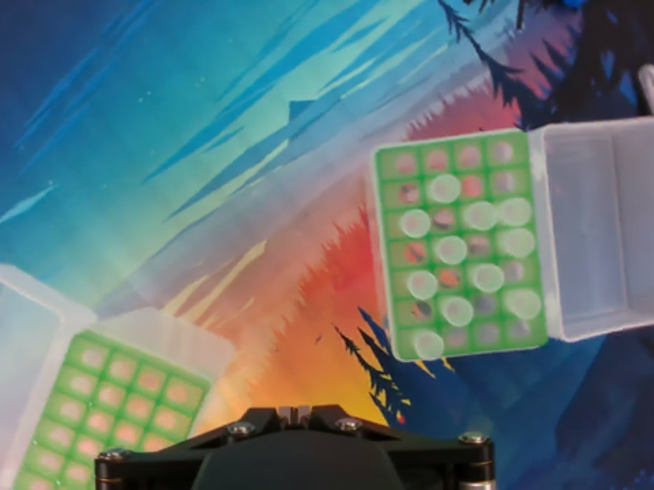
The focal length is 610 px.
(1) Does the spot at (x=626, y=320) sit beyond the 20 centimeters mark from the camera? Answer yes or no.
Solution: yes
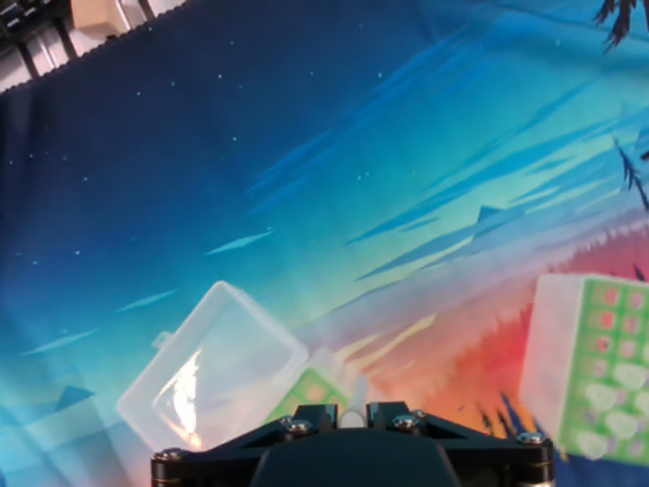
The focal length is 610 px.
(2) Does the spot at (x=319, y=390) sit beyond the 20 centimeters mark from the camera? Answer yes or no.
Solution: yes
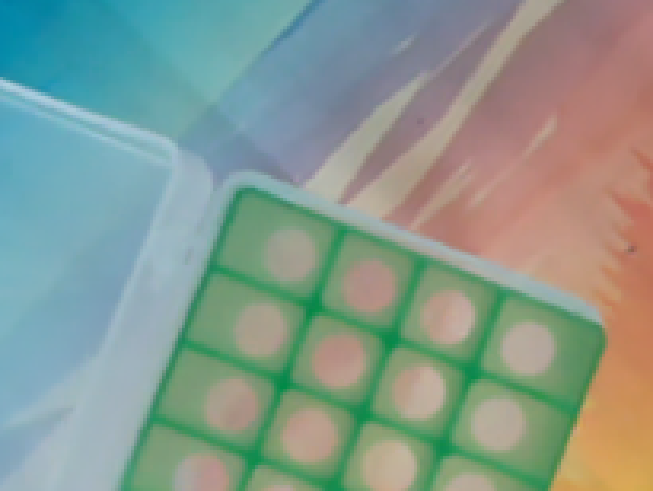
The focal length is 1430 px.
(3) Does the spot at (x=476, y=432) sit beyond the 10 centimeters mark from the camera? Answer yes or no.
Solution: yes
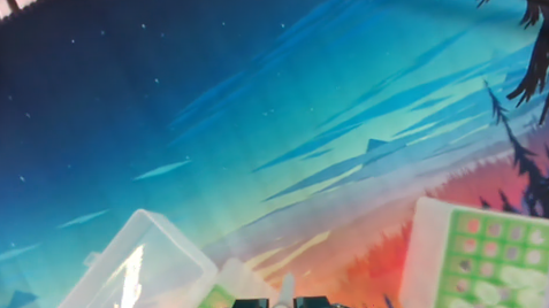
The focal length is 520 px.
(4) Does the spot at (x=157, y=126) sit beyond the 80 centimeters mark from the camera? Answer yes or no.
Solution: no
